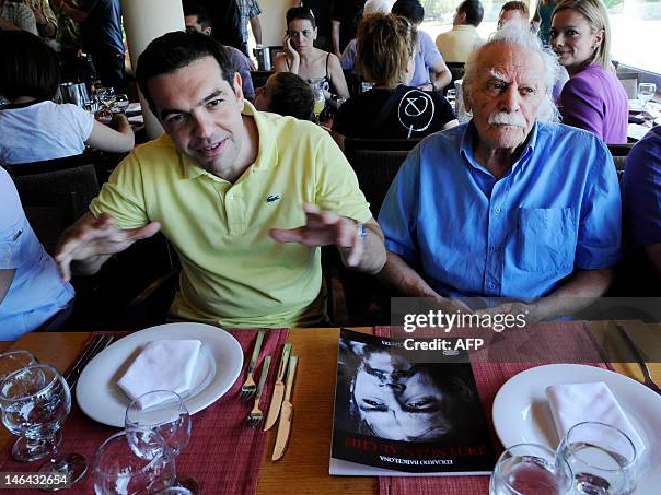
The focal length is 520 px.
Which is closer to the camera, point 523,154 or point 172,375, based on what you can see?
point 172,375

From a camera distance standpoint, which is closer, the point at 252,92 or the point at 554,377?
the point at 554,377

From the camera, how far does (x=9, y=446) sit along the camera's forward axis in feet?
3.14

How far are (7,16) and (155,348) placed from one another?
5.84 metres

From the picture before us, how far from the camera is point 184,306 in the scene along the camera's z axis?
1.72 metres

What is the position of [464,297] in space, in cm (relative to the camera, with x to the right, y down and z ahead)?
(44, 17, 172)

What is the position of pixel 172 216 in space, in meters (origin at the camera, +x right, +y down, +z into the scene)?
(-0.46, -0.09, 1.52)

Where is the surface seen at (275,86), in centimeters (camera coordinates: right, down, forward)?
(-28, -82, 267)

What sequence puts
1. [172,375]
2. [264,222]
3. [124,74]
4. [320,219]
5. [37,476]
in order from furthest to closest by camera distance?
[124,74] → [264,222] → [320,219] → [172,375] → [37,476]

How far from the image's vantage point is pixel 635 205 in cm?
161

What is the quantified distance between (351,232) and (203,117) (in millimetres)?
504

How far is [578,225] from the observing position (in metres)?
1.60

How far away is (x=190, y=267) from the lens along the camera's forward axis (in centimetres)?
161

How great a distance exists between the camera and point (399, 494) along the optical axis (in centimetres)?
82

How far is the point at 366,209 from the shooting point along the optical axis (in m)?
1.58

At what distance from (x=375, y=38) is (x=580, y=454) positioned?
2.56m

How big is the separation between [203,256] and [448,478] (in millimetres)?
972

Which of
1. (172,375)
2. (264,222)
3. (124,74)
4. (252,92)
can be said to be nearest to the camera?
(172,375)

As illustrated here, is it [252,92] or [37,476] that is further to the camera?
[252,92]

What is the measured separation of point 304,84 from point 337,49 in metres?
4.22

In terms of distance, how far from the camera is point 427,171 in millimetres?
1691

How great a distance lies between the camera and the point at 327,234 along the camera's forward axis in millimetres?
1328

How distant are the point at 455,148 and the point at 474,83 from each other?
0.69 ft
